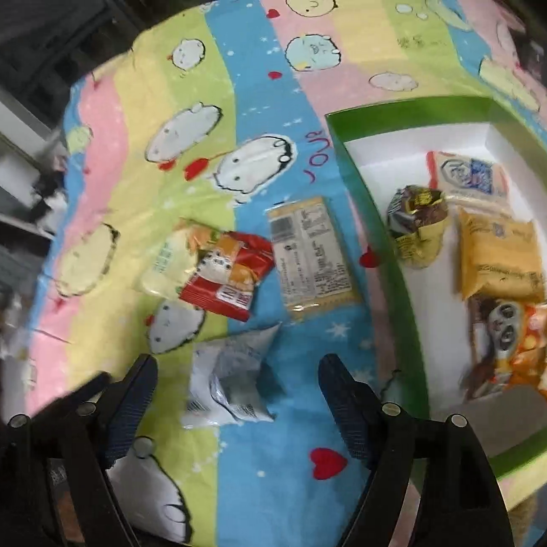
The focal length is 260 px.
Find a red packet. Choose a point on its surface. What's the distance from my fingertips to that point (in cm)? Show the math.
Where the fingertips would meet: at (240, 359), depth ≈ 12.9 cm
Red packet: at (222, 285), depth ≈ 21.2 cm
Ahead = object depth - fingertip depth = 21.2 - 12.9 = 8.3 cm
Right of the fingertips ≈ -1.4 cm
Down from the fingertips ≈ -3.8 cm
Total distance = √(ahead² + right² + down²) = √(8.3² + (-1.4)² + (-3.8)²) = 9.2 cm
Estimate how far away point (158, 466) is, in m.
0.181
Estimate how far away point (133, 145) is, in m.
0.452
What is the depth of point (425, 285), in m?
0.154
